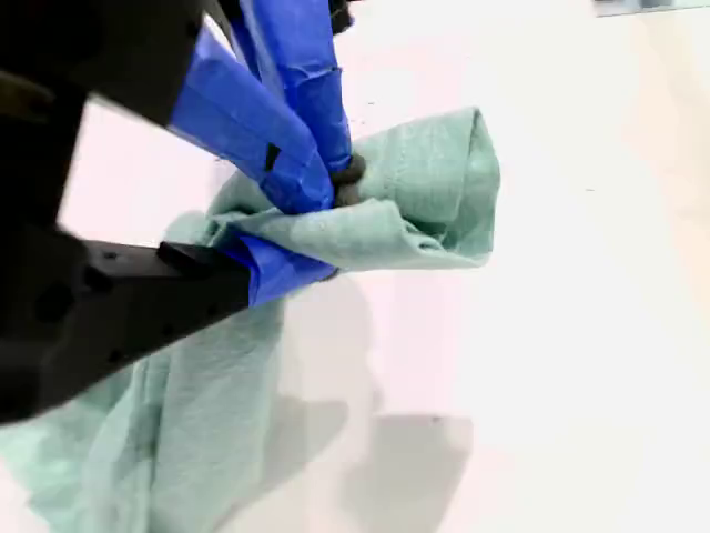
distance camera to the spot at pixel (567, 358): 198 mm
the spot at pixel (470, 329) distance from viewpoint: 214 mm
depth at the spot at pixel (366, 332): 221 mm
farther from camera (the spot at pixel (641, 393) vs the spot at pixel (443, 301)): the spot at pixel (443, 301)
